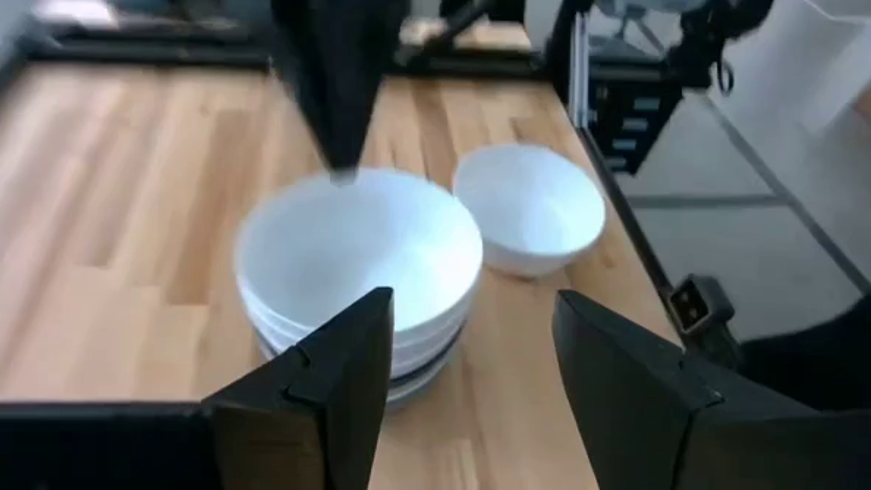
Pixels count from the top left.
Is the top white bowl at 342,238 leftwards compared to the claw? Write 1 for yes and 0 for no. 1
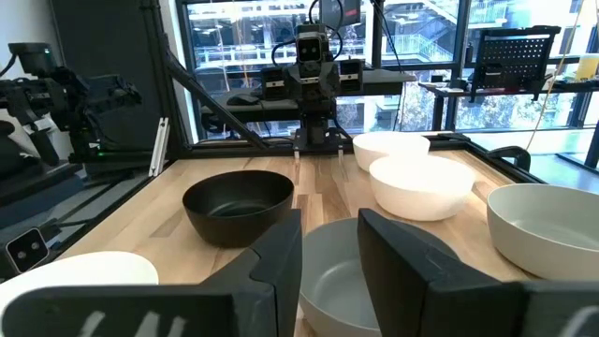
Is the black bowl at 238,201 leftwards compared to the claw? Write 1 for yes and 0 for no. 1
